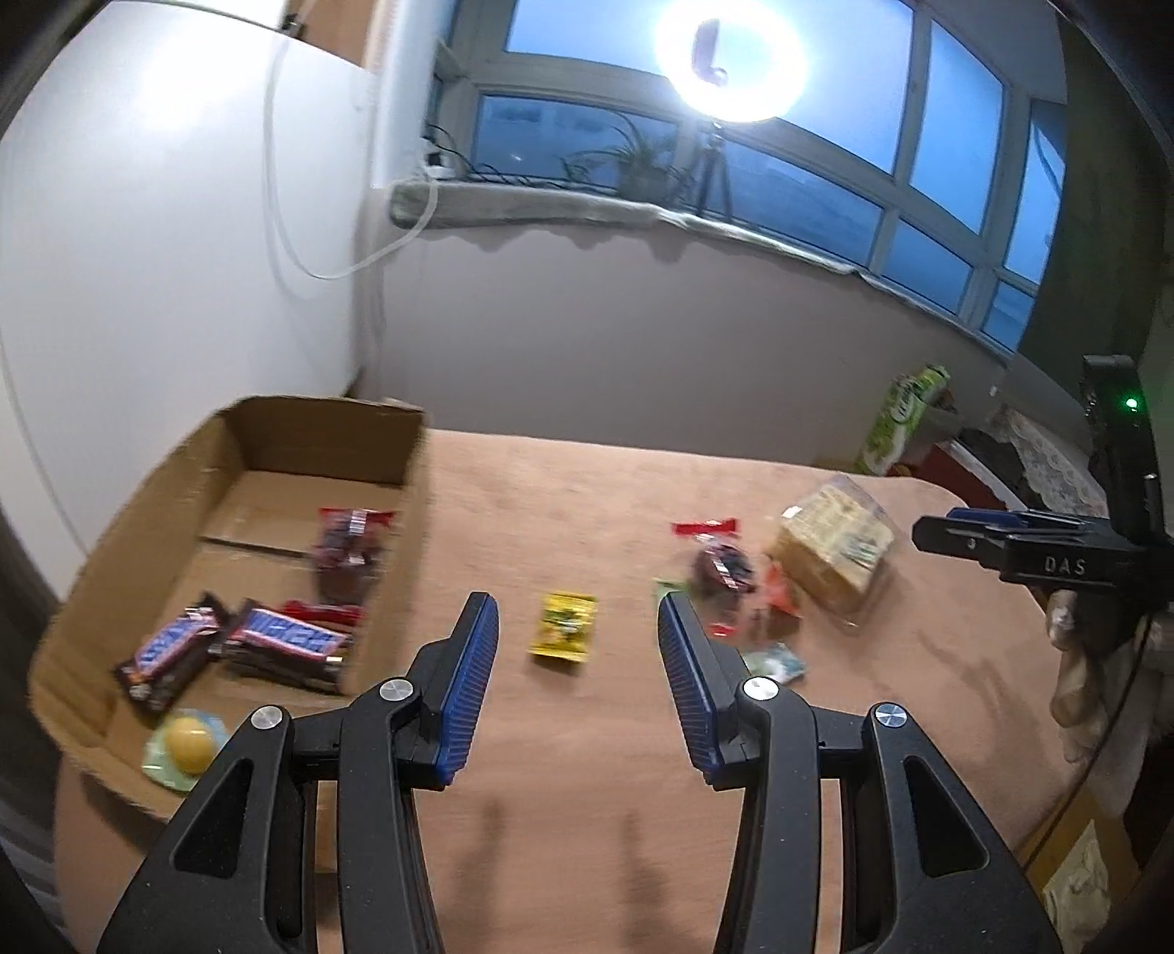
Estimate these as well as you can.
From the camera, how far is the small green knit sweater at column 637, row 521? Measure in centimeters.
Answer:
I can't tell, because I don't see any small green knit sweater.
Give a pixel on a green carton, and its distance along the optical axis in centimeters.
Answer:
column 910, row 410, 79.2 cm
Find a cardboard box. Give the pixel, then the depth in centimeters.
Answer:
column 243, row 448, 26.8 cm
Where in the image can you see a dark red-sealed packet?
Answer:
column 348, row 551
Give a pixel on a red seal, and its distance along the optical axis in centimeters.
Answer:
column 723, row 565, 25.8 cm
